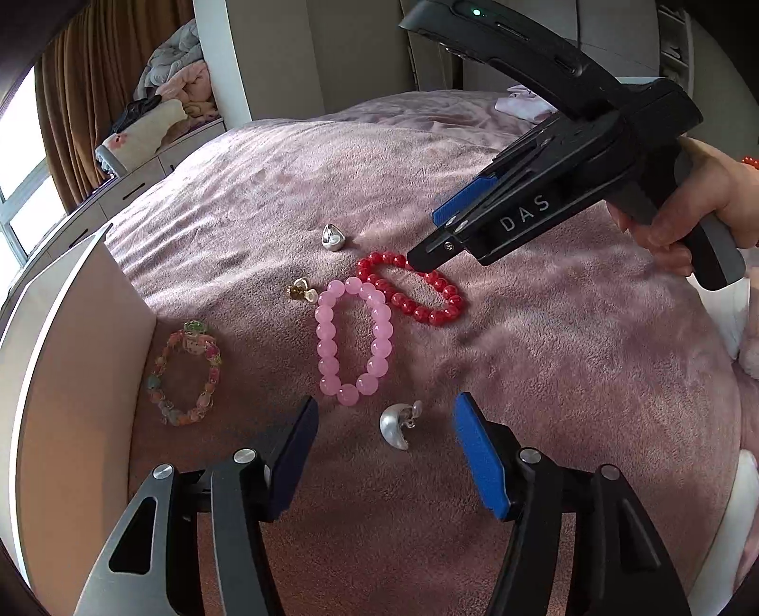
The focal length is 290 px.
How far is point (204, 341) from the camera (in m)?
0.181
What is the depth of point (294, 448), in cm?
8.2
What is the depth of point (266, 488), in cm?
6.4
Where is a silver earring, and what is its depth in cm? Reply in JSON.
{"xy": [399, 415], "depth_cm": 14.7}
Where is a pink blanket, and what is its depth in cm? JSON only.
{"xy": [597, 354], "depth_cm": 14.4}
